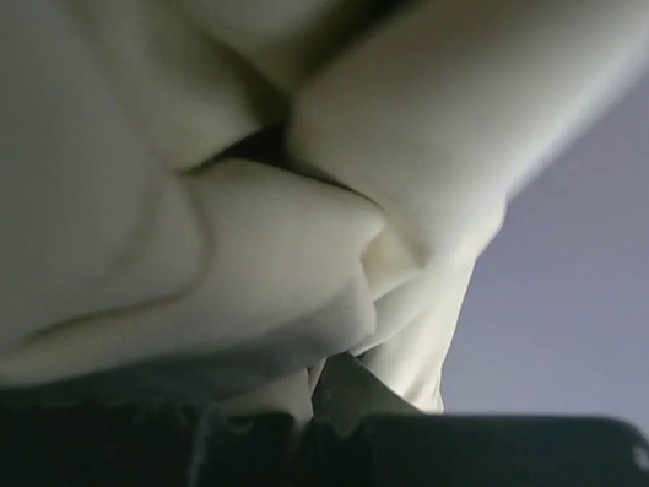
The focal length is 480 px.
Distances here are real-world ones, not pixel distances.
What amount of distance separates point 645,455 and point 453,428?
0.014m

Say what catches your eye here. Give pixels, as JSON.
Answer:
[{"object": "beige cloth", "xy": [274, 255]}]

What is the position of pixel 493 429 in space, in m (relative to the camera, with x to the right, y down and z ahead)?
(0.012, 0.013, 0.033)

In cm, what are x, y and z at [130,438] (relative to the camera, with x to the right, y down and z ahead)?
(-1.3, 1.3, 3.2)

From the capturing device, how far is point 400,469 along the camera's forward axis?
0.031 m

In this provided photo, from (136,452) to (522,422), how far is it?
2.7 cm

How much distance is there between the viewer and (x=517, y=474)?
0.031 m

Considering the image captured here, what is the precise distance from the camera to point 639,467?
32 mm

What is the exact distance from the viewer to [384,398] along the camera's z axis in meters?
0.081

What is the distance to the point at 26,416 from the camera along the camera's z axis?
3.3 centimetres

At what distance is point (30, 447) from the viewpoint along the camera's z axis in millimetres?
31

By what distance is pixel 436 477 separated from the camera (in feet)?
0.101

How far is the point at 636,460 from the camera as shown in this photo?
0.106 ft
